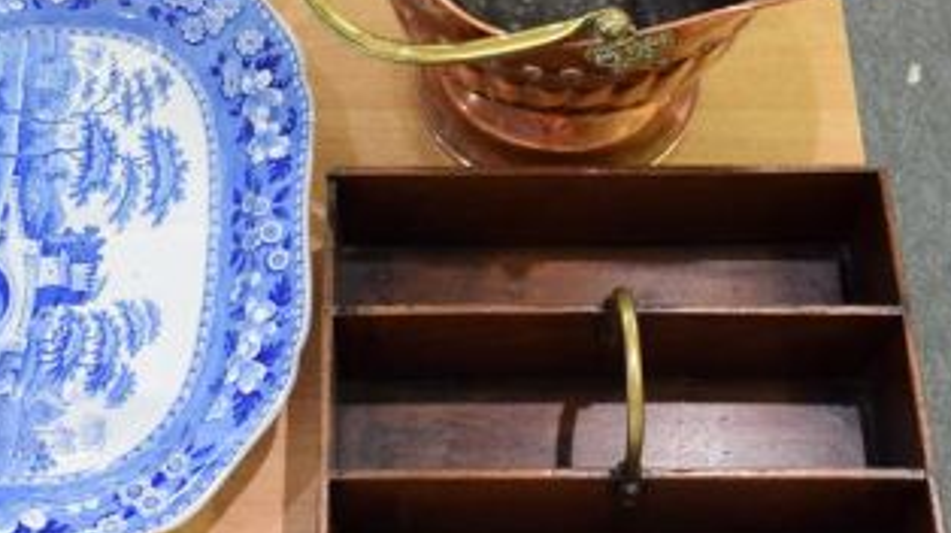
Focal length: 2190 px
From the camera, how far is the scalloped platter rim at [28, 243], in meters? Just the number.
1.36
